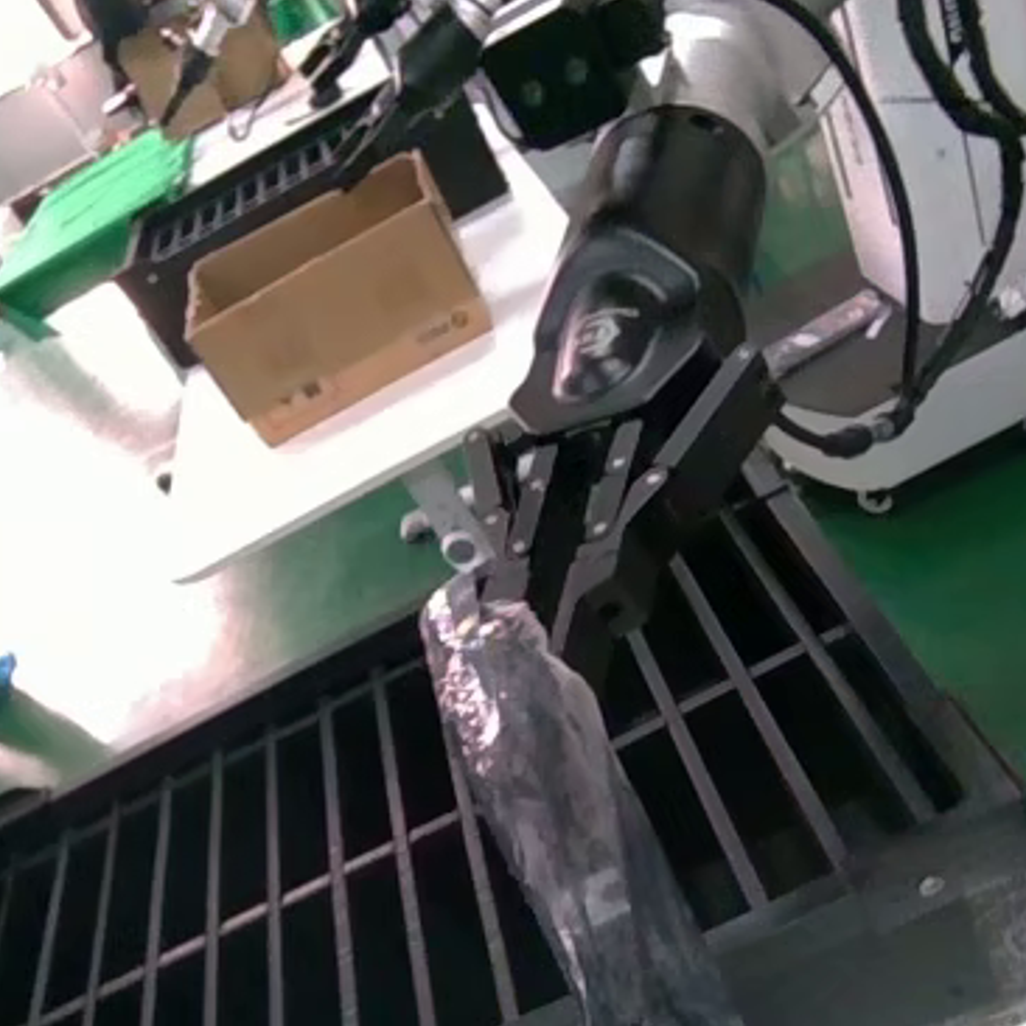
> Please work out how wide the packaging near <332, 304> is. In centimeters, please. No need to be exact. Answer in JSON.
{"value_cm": 30}
